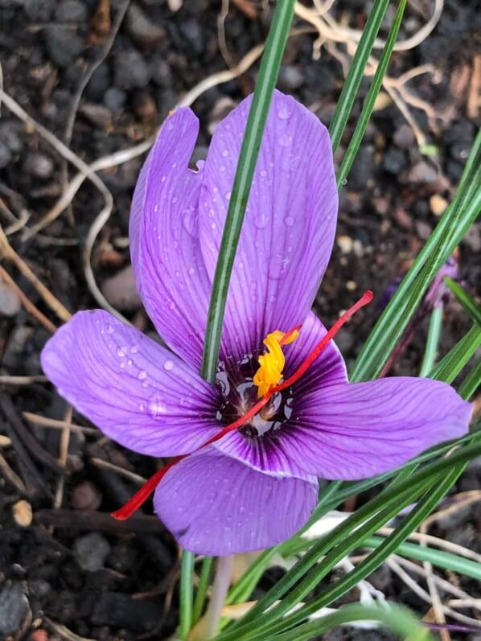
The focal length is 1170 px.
**Question:** From the camera's viewpoint, is the point at (381,452) closer in than the purple petal @ (272,219)? True or false?
**Answer:** true

**Question:** From the camera's viewpoint, is the point at (7,481) closer in than the point at (206,410)? True or false?
**Answer:** false

**Question:** how far away is the point at (332,435) from the camera in this shot
Roughly is fine.
**Answer:** About 15 centimeters.

**Question:** Not the pixel distance, the real one: how far is the purple petal @ (272,219) from the point at (206,410)? Roughly is fine.
**Answer:** I get 3 centimeters.

